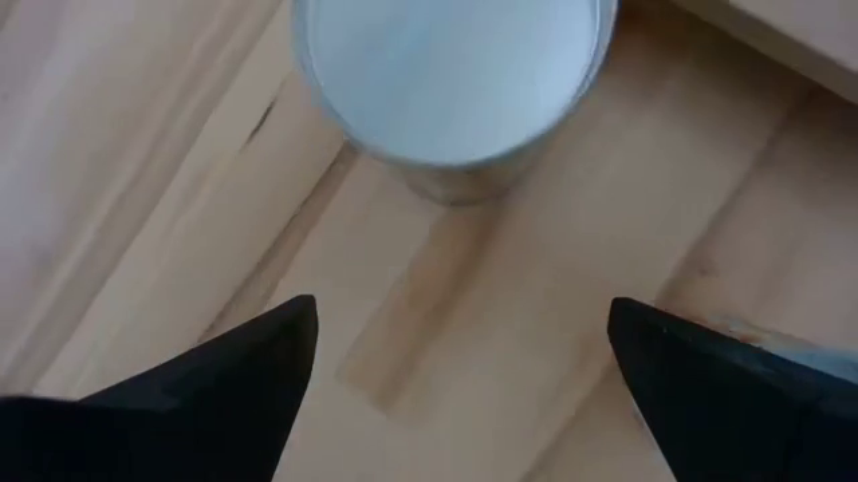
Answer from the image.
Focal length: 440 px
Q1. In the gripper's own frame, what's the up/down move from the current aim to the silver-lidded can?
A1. up by 5.7 centimeters

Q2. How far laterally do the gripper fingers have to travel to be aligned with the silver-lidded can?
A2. left by 0.6 centimeters

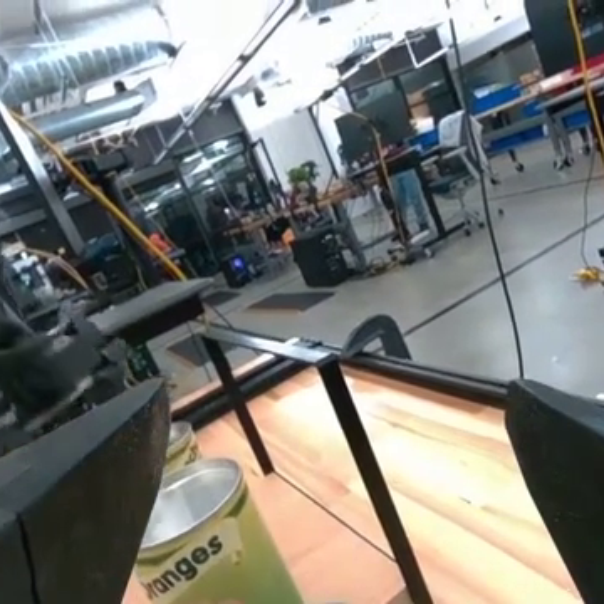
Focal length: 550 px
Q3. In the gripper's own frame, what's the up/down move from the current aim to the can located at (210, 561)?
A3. down by 13.8 centimeters

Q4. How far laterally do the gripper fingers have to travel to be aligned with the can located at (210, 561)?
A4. left by 4.9 centimeters

